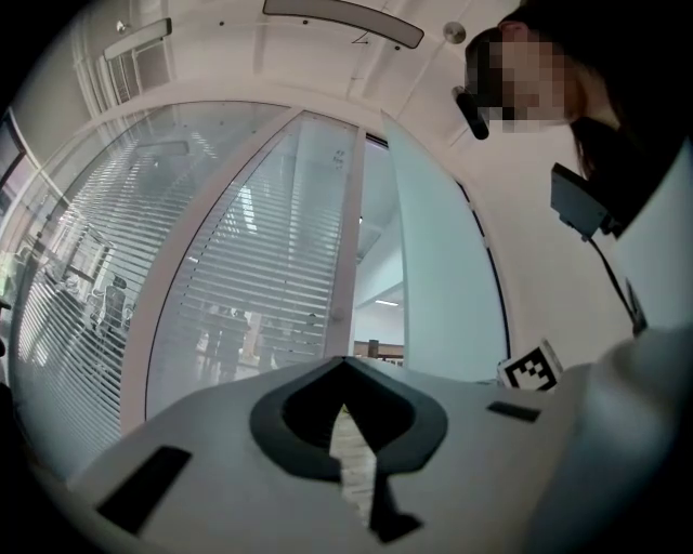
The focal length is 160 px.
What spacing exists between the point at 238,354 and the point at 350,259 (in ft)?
1.199

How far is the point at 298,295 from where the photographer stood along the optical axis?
1.258 ft

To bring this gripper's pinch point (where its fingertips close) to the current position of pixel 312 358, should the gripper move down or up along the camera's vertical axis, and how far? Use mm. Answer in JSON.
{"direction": "down", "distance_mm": 133}

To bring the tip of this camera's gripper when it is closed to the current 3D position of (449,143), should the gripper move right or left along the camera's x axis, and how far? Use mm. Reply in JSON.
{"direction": "right", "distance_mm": 1497}

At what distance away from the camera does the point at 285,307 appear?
365 mm

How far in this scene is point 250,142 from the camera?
0.517 m

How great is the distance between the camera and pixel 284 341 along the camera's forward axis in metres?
0.338

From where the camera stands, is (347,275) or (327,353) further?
(347,275)

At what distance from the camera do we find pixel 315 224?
47.4cm

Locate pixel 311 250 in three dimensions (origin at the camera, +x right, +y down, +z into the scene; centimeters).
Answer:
(-9.3, -7.0, 43.8)

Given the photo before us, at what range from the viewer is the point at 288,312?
0.363 metres

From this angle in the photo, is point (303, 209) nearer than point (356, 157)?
Yes

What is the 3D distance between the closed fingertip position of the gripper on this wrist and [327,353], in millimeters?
273

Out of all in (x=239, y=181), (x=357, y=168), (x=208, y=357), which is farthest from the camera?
(x=357, y=168)

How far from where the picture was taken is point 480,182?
47.47 inches

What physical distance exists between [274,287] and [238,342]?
15.0cm

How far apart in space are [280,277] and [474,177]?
2016 millimetres

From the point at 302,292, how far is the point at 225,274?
0.639ft

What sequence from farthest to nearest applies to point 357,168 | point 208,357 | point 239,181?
point 357,168 > point 239,181 > point 208,357

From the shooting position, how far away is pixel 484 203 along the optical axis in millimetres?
1123

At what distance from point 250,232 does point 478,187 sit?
1907 millimetres

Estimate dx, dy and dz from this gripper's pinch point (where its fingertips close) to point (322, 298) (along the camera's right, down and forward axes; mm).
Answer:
(-65, 1, 288)

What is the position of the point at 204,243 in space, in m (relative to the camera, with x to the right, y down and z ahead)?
(-0.366, -0.084, 0.342)

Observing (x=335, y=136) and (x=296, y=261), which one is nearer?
(x=296, y=261)

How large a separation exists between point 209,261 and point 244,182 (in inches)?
11.62

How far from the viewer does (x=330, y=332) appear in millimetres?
369

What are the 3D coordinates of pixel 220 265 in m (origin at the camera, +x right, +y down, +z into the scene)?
(-0.307, -0.026, 0.344)
